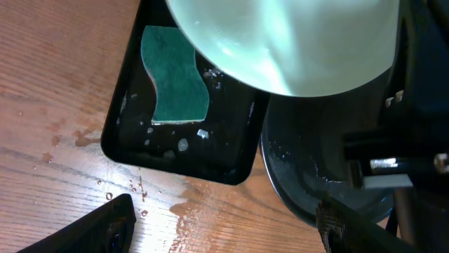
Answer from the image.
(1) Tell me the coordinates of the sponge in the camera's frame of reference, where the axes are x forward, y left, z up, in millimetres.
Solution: [277, 72, 91]
